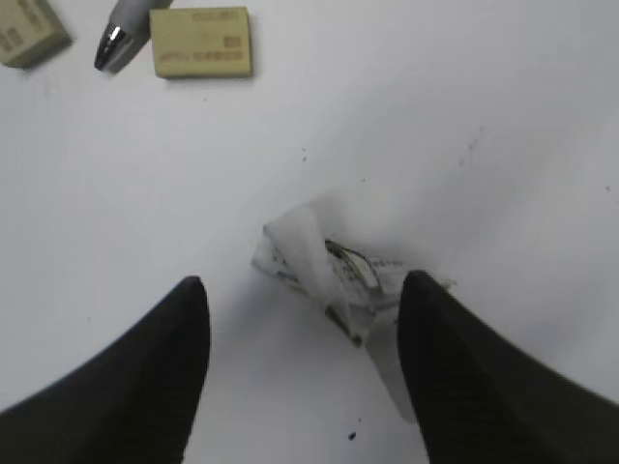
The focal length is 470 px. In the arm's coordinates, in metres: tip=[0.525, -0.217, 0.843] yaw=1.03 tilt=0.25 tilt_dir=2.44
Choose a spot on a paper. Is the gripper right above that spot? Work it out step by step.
Paper: pixel (334, 271)
Spot straight below the gripper: (300, 276)
Error right in the image ≈ 0.011 m
Error up in the image ≈ 0.002 m
Image right, in the arm's axes = (cos(yaw), sin(yaw)) = (cos(1.03), sin(1.03)) = (0.515, 0.857)
Image up, in the arm's axes = (-sin(yaw), cos(yaw)) = (-0.857, 0.515)
Move = error right · image right + error up · image up = 0.011 · (0.515, 0.857) + 0.002 · (-0.857, 0.515) = (0.004, 0.010) m
New position = tip + move = (0.525, -0.217) + (0.004, 0.010) = (0.529, -0.207) m
Distance to move = √(0.004² + 0.010²) = 0.011 m
Lined up (within 0.02 m)? 0.011 < 0.02, so yes
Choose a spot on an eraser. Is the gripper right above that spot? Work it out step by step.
Eraser: pixel (201, 42)
Spot straight below the gripper: (300, 276)
Error right in the image ≈ -0.030 m
Error up in the image ≈ 0.074 m
Image right, in the arm's axes = (cos(yaw), sin(yaw)) = (cos(1.03), sin(1.03)) = (0.515, 0.857)
Image up, in the arm's axes = (-sin(yaw), cos(yaw)) = (-0.857, 0.515)
Move = error right · image right + error up · image up = -0.030 · (0.515, 0.857) + 0.074 · (-0.857, 0.515) = (-0.079, 0.012) m
New position = tip + move = (0.525, -0.217) + (-0.079, 0.012) = (0.446, -0.205) m
Distance to move = √((-0.079)² + 0.012²) = 0.080 m
Lined up (within 0.02 m)? 0.080 ≥ 0.02, so no
